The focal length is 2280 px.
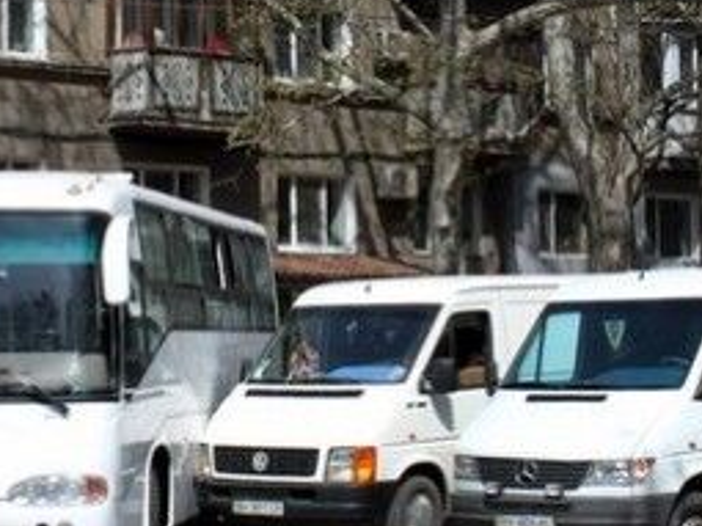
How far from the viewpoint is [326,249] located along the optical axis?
41475 millimetres

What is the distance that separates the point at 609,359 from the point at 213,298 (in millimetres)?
4204

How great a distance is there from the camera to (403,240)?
43.0 metres

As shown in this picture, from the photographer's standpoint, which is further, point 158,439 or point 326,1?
point 326,1

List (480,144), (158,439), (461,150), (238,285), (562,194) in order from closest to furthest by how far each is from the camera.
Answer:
1. (158,439)
2. (238,285)
3. (461,150)
4. (480,144)
5. (562,194)

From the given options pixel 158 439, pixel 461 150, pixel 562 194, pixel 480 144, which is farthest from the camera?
pixel 562 194

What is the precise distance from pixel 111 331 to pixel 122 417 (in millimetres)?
628

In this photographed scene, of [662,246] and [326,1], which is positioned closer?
[326,1]

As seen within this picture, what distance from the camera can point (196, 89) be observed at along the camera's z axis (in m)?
37.8

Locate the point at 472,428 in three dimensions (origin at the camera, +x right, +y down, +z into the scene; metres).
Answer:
(0.94, 1.29, 17.85)

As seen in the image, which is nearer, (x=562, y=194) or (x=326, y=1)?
(x=326, y=1)

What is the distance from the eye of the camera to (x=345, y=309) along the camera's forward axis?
789 inches

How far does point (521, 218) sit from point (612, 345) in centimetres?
2749

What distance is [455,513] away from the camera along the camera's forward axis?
17.4 metres

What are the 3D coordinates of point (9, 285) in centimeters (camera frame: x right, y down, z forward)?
(-249, 16, 1651)

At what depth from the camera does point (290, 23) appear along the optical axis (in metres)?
30.8

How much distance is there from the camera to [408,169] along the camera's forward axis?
42.6 metres

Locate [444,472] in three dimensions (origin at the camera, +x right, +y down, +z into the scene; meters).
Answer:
(0.79, 1.78, 19.47)

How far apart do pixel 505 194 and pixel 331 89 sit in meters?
14.2

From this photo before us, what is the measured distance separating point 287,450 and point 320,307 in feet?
6.46

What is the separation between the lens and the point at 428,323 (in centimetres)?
1970

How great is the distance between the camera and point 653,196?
4969 centimetres

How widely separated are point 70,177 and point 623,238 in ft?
53.6
